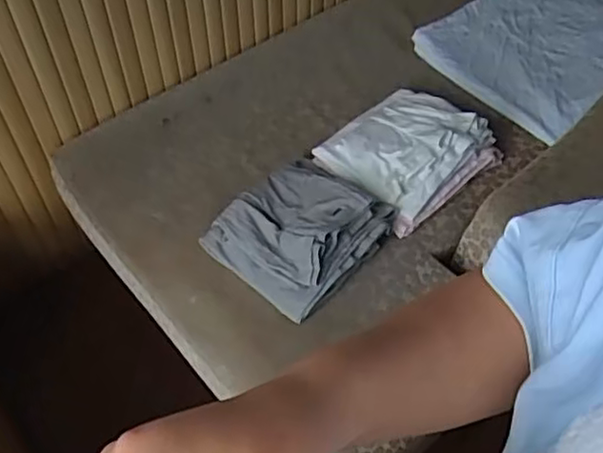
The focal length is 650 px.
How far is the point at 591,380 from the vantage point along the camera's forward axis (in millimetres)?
297

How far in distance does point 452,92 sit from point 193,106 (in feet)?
1.950

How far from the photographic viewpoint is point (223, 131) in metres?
1.460

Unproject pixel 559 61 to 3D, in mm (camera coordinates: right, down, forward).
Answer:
(647, -413, 1638)

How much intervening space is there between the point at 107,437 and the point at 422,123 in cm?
97.6

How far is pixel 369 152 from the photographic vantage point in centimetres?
129.3

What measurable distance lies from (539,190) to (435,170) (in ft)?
0.635

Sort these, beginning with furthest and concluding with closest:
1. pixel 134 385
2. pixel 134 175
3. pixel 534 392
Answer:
1. pixel 134 385
2. pixel 134 175
3. pixel 534 392

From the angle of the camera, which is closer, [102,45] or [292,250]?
[292,250]

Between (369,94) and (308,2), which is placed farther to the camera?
(308,2)

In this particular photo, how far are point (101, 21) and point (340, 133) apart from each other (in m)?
0.545

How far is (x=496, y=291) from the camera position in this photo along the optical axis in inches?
13.51

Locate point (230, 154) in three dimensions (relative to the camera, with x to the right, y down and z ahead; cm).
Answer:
(-15.2, -15.2, 138.2)

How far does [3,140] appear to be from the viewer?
1.363 m

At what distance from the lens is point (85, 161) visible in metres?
1.353

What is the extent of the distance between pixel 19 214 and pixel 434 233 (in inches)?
37.45

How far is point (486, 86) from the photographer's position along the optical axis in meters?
1.545

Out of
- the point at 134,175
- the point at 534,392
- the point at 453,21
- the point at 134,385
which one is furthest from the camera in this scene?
the point at 453,21

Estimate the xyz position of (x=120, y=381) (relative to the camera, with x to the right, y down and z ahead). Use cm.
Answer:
(-42.4, 36.4, 151.1)

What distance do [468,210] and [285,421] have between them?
1.141 metres

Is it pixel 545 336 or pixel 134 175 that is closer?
pixel 545 336

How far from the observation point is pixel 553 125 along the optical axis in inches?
59.23

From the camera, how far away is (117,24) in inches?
53.88
